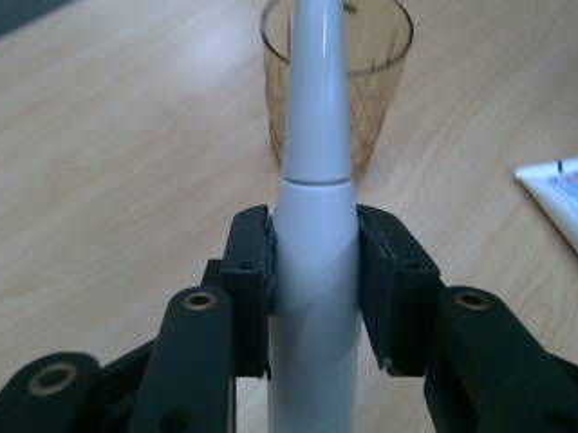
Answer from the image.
> Is the amber plastic cup at <371, 105> or is the electric toothbrush at <315, 217> the farther one from the camera?
amber plastic cup
> Is pixel <215, 136> or is pixel <412, 390> the farther one from the camera?
pixel <215, 136>
> Is pixel <27, 197> or is pixel <412, 282> the farther one from the camera?
pixel <27, 197>
> For the log: distance between the electric toothbrush at <315, 217> and the amber plastic cup at <371, 105>, in inches? Just the number.
5.6
> Tell me the distance between the camera and pixel <562, 240>. Use inches. Just the number.
10.0
> Checking: how far is pixel <96, 239> from my camera right now, in inches? Just the number.
9.8
> Could you estimate how far pixel <44, 186> is from the camera, in inches? Just the number.
10.5
